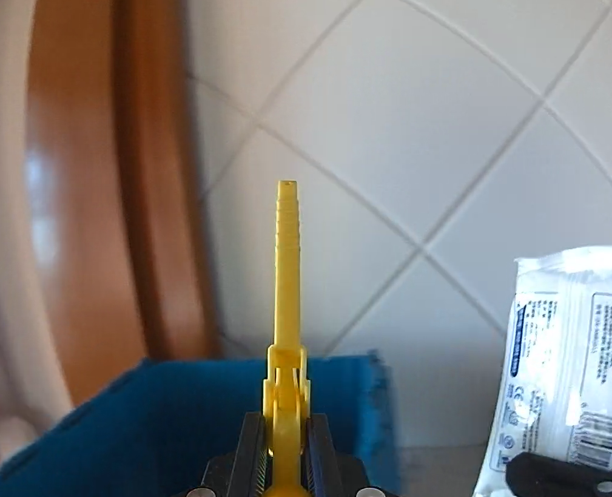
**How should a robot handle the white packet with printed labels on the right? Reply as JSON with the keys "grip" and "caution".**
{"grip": "pinch it gently but firmly", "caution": "avoid squeezing or tearing the thin wrapper"}

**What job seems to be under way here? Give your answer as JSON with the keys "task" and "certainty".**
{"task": "possibly picking up or moving small packaged items near a blue bin-like object", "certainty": "low"}

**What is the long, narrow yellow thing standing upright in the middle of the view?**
It looks like a slim yellow plastic piece, probably a clip or a finger of the gripper.

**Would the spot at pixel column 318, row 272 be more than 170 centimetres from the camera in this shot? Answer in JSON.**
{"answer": false}

